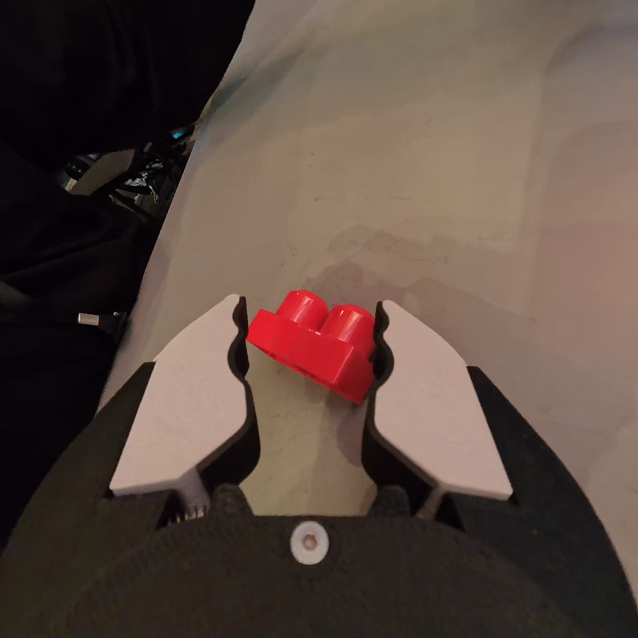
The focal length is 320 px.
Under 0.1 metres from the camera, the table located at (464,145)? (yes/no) No
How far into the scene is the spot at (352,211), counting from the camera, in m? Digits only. 0.208
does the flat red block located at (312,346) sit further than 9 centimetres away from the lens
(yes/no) Yes
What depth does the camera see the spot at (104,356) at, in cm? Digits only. 28.7
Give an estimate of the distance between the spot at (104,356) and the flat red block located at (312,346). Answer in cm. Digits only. 24.2
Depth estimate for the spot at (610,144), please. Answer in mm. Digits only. 143
